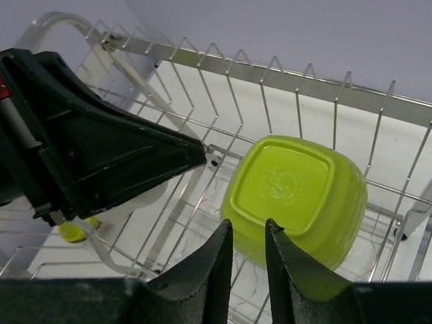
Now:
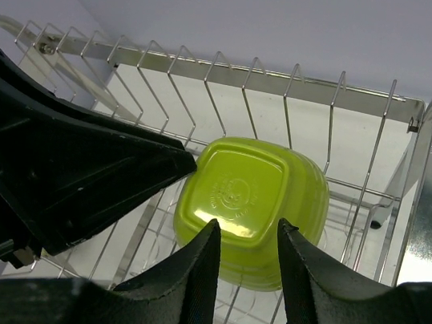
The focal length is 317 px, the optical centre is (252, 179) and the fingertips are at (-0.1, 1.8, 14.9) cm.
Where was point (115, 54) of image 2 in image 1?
[176, 55]
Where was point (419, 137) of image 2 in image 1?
out of view
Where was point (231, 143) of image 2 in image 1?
[281, 140]
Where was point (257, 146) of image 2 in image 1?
[306, 144]
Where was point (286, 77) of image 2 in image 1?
[334, 83]
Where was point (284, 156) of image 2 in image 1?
[330, 155]
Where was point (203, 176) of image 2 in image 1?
[253, 167]
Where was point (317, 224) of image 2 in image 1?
[355, 223]
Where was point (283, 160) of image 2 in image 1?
[330, 159]
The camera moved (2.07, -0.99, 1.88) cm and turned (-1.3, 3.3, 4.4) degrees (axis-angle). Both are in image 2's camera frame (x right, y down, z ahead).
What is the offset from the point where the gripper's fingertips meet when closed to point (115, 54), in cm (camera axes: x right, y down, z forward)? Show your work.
In image 1: (176, 55)
Lens distortion: small
With the camera's turn undone = (176, 55) rotated by (1.3, -3.3, -4.4) degrees = (146, 52)
Parallax in x = 146 - 115 = 31 px
Pixels from centre = 146 - 252 = -106 px
Depth = (focal length × move right - pixels from centre × move ahead) / parallax = (317 × 2.07 - (-106) × 1.88) / 31 = (656.19 - (-199.28)) / 31 = 855.47 / 31 = 27.6 cm
Right of the camera ≈ -12.1 cm
Down from the camera ≈ -11.0 cm
Offset = (right, down, depth) - fingertips = (-12.1, -11.0, 27.6) - (-0.1, 1.8, 14.9) = (-12.0, -12.8, 12.7) cm
Between the fingers? no
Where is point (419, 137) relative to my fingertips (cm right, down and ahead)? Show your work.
In image 1: out of view, so can't triangulate
Estimated depth ≈ 18.1 cm
Right of the camera ≈ 9.7 cm
Down from the camera ≈ -2.4 cm
Offset = (right, down, depth) - fingertips = (9.7, -2.4, 18.1) - (-0.1, 1.8, 14.9) = (9.8, -4.2, 3.2) cm
Between the fingers? no
